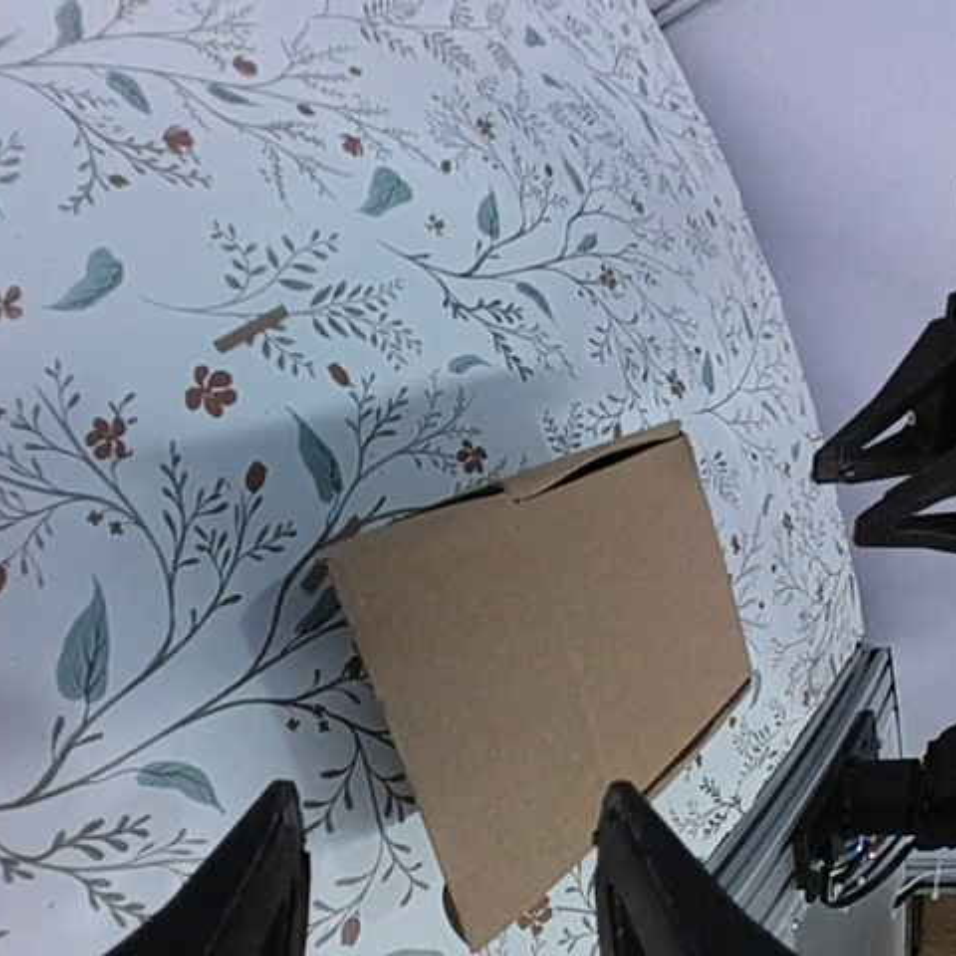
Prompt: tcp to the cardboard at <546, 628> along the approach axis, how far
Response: 0.079 meters

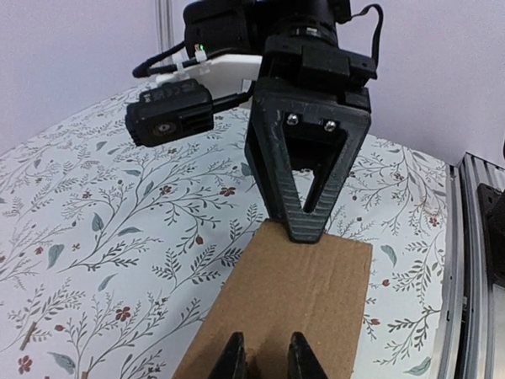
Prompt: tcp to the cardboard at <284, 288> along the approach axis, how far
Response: 0.031 meters

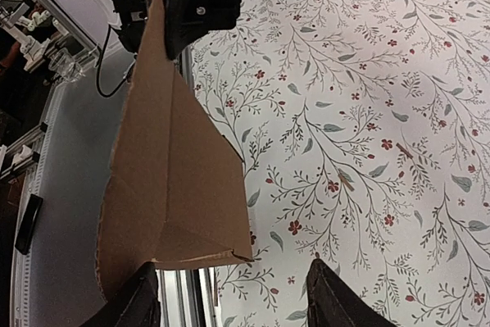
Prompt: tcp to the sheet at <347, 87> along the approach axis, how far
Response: 0.340 meters

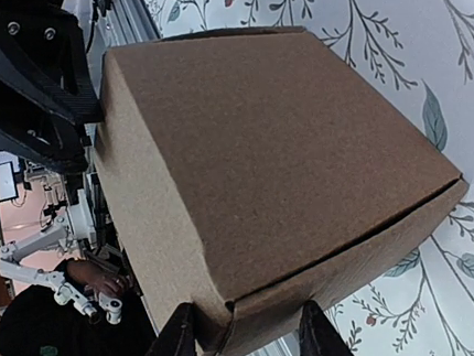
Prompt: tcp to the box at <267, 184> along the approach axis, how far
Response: 0.021 meters

